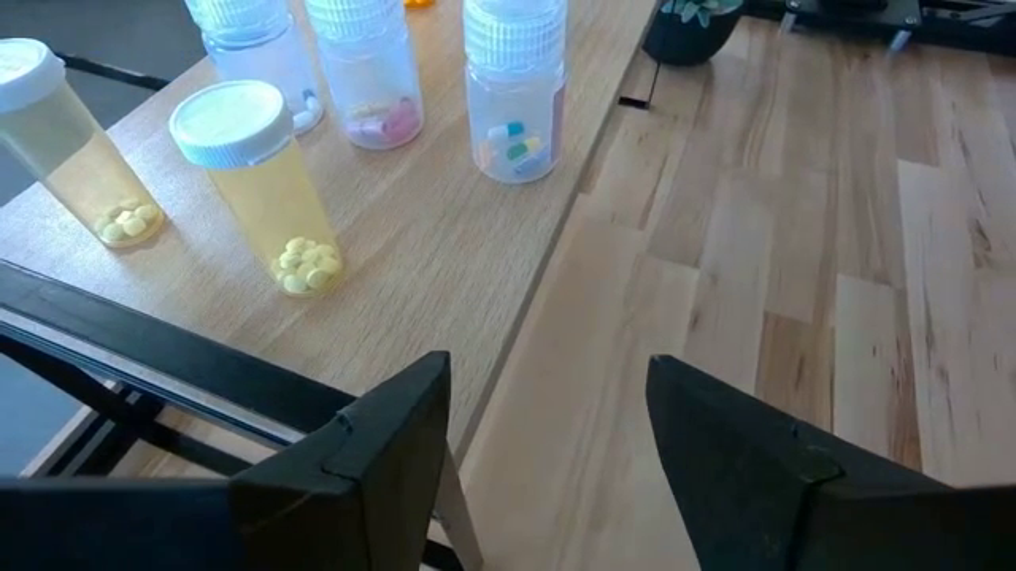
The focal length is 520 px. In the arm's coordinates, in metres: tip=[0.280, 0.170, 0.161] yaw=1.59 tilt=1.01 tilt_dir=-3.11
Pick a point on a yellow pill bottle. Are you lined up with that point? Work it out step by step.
Yellow pill bottle: pixel (230, 121)
Where the gripper would land, going straight down: (542, 551)
Gap right in the picture ≈ -0.074 m
Gap up in the picture ≈ 0.051 m
Picture right, in the arm's axes = (cos(yaw), sin(yaw)) = (cos(1.59), sin(1.59)) = (-0.019, 1.000)
Picture up, in the arm's axes = (-sin(yaw), cos(yaw)) = (-1.000, -0.019)
Move = gap right × picture right + gap up × picture up = -0.074 × (-0.019, 1.000) + 0.051 × (-1.000, -0.019) = (-0.050, -0.075) m
Goal = tip + move = (0.280, 0.170) + (-0.050, -0.075) = (0.230, 0.095) m
Length of the move = √((-0.050)² + (-0.075)²) = 0.090 m
Lined up (within 0.02 m)? 0.090 ≥ 0.02, so no
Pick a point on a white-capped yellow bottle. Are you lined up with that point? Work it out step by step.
White-capped yellow bottle: pixel (54, 137)
Where the gripper would land, going straight down: (542, 551)
Gap right in the picture ≈ -0.140 m
Gap up in the picture ≈ 0.071 m
Picture right, in the arm's axes = (cos(yaw), sin(yaw)) = (cos(1.59), sin(1.59)) = (-0.019, 1.000)
Picture up, in the arm's axes = (-sin(yaw), cos(yaw)) = (-1.000, -0.019)
Move = gap right × picture right + gap up × picture up = -0.140 × (-0.019, 1.000) + 0.071 × (-1.000, -0.019) = (-0.068, -0.141) m
Goal = tip + move = (0.280, 0.170) + (-0.068, -0.141) = (0.212, 0.029) m
Length of the move = √((-0.068)² + (-0.141)²) = 0.157 m
Lined up (within 0.02 m)? 0.157 ≥ 0.02, so no
